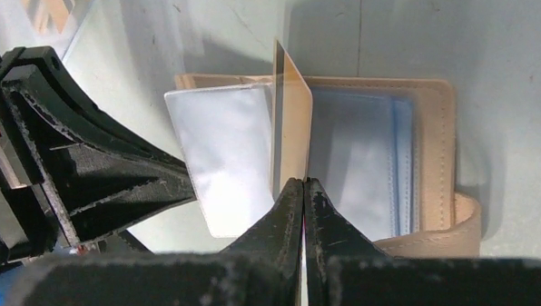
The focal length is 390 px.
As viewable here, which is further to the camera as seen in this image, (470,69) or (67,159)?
(67,159)

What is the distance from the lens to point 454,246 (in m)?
0.13

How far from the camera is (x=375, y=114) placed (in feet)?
0.48

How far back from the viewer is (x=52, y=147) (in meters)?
0.20

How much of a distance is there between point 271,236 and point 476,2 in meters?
0.09

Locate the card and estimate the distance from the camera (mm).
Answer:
(294, 123), 169 mm

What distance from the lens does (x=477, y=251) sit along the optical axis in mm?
132

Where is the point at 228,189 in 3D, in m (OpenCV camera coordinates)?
(-0.023, 0.020, 0.224)

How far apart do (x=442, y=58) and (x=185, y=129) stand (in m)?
0.14

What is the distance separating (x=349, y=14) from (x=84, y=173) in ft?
0.53

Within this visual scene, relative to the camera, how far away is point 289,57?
163mm

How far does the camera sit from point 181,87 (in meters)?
0.24

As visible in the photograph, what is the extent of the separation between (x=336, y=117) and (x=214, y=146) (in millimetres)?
79

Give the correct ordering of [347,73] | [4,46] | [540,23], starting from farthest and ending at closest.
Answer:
[4,46], [347,73], [540,23]

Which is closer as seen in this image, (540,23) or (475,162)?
(540,23)

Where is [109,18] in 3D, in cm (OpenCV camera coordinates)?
(-11.2, -9.4, 27.9)

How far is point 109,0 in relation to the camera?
10.62 inches

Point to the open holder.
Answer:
(437,150)

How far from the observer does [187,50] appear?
225 mm
